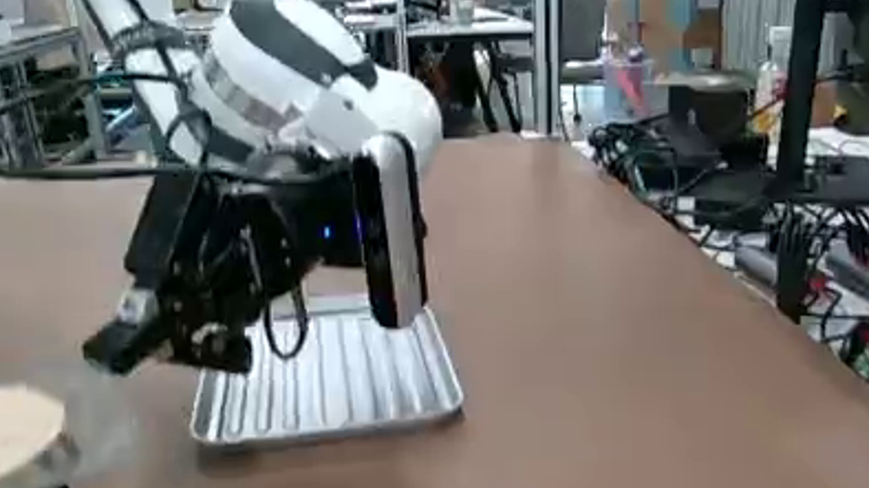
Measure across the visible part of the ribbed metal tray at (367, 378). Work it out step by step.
Actual size ≈ 20.2 cm
Edge pixels: (198, 386), (447, 352)
Size in pixels = √((447 − 198)² + (386 − 352)²) = 251 px
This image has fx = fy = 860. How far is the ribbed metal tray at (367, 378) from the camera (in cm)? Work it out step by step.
Distance from the camera = focal length × actual size / size in pixels = 860 × 20.2 / 251 = 69.2 cm
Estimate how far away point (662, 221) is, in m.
1.098
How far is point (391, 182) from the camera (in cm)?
45.0
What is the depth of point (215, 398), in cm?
66.5
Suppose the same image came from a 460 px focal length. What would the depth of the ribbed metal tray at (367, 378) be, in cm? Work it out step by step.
Distance from the camera = focal length × actual size / size in pixels = 460 × 20.2 / 251 = 37.0 cm
